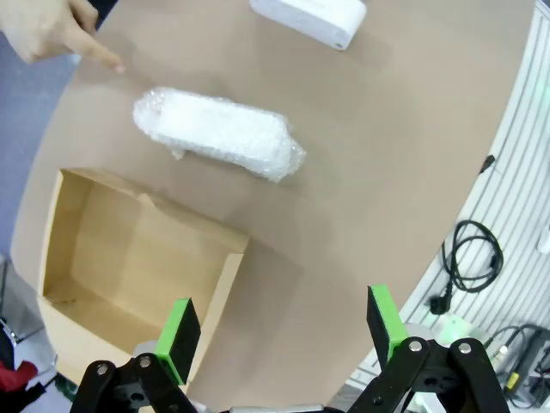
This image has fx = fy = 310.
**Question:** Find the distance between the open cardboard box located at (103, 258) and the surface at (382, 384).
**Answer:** 43.1cm

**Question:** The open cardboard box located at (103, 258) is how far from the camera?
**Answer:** 40.3cm

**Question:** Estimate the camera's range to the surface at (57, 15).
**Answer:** 18.5cm

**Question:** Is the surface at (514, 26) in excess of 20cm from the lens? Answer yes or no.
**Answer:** yes

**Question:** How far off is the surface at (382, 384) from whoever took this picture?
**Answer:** 7.9cm

